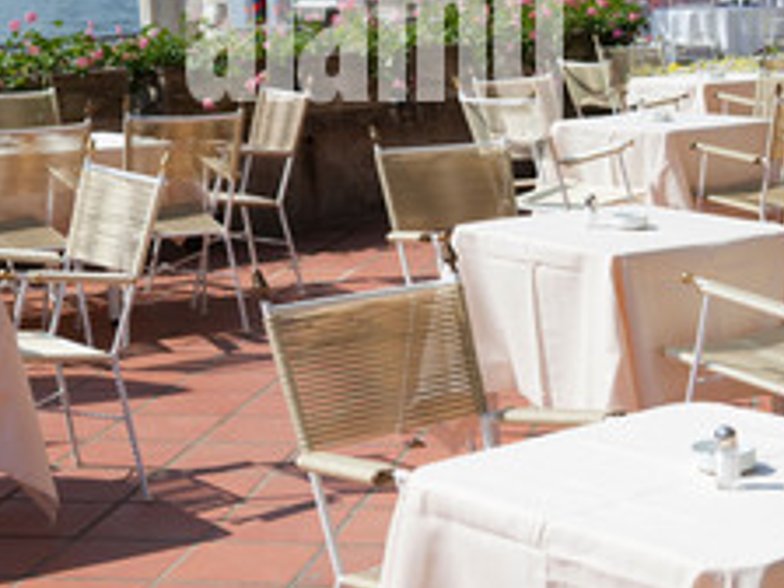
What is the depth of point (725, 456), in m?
2.598
